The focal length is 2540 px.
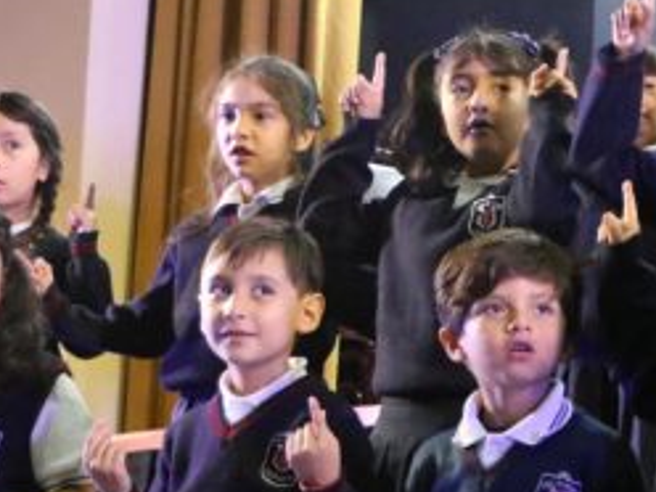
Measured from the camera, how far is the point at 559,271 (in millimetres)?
3019

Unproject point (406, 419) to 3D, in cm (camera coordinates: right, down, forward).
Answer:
(11, 24, 345)

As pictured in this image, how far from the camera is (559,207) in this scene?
3361mm

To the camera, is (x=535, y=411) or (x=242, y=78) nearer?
(x=535, y=411)

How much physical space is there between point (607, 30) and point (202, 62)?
1.21 m

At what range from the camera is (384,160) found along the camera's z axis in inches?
170

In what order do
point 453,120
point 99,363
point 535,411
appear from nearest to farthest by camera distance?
point 535,411 < point 453,120 < point 99,363

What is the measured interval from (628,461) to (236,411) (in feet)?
1.77

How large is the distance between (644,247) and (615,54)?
1.04 feet

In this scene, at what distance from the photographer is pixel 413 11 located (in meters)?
5.92

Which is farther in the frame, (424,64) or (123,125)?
(123,125)

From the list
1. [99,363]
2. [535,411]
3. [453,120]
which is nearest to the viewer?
[535,411]

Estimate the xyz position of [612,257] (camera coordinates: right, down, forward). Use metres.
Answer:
(0.34, 0.01, 3.03)

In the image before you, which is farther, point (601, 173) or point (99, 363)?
point (99, 363)

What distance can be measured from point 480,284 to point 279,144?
1.04 m

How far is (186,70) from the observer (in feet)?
20.2

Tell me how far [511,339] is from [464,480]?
17cm

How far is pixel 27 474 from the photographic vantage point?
342 centimetres

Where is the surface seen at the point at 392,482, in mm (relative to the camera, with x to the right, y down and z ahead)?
(82, 300, 3217)

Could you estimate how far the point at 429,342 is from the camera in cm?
344

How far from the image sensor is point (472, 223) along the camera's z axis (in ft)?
11.5

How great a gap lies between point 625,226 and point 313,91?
112cm

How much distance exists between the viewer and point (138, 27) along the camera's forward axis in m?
6.33
